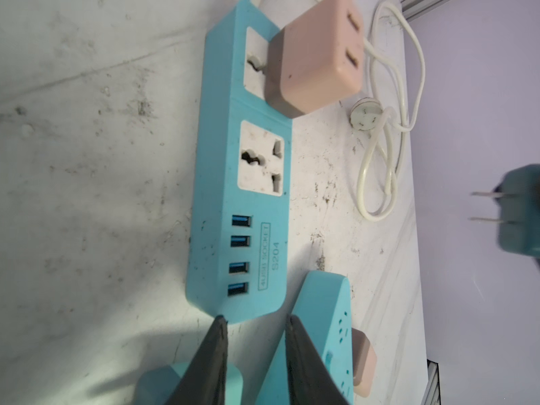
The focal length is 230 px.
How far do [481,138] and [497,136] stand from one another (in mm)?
22

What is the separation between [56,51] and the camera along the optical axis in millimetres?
88

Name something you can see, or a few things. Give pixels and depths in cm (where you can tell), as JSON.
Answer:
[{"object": "desk", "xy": [64, 175], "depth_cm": 8.9}, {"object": "blue power strip", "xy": [239, 245], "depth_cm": 11.7}, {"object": "prongs", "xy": [485, 219]}, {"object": "pink plug", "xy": [313, 59], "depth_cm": 10.7}]

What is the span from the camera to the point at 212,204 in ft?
0.377

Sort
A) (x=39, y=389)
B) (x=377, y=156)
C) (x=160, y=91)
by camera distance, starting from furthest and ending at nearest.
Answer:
(x=377, y=156)
(x=160, y=91)
(x=39, y=389)

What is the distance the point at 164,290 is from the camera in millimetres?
116

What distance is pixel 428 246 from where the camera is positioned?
51.3cm

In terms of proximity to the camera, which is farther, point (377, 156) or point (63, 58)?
point (377, 156)

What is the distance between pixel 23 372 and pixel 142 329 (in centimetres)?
4.0

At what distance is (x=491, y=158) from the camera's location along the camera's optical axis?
43.8cm

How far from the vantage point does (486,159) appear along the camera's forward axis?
0.442 m

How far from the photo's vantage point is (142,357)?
10.8 centimetres

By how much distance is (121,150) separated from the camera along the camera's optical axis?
10.4cm

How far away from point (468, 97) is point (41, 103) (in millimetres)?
610

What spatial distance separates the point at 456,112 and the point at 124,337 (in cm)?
60.4

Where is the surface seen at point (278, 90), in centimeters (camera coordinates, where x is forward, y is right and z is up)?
(12.1, 0.4, 5.6)

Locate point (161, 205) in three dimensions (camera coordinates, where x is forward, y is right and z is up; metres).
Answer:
(0.116, -0.057, -0.001)

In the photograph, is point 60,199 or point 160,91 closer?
point 60,199
